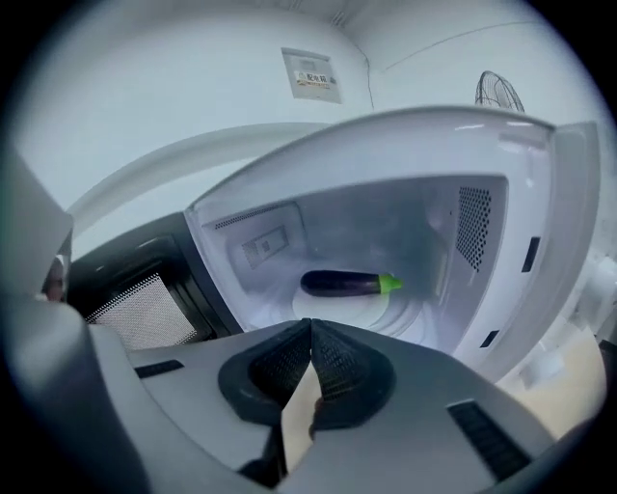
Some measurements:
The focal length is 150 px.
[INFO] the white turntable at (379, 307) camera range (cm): 20.8
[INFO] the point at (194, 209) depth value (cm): 15.5
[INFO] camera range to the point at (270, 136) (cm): 85.3
